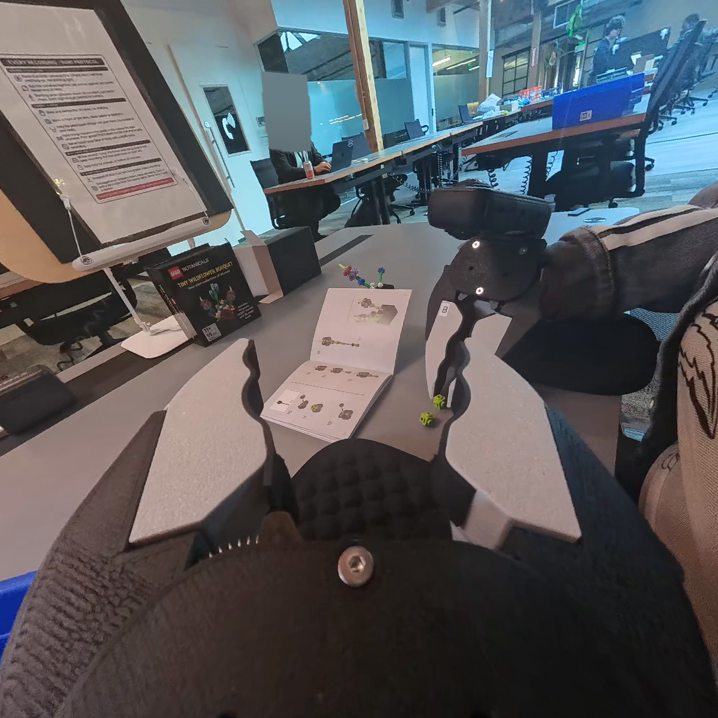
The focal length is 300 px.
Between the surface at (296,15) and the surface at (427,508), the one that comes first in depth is the surface at (427,508).
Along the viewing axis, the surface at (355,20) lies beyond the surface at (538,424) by 3.48 m.
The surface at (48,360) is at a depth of 2.40 m.
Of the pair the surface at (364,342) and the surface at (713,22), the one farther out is the surface at (713,22).
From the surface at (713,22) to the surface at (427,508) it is 7.81 m.
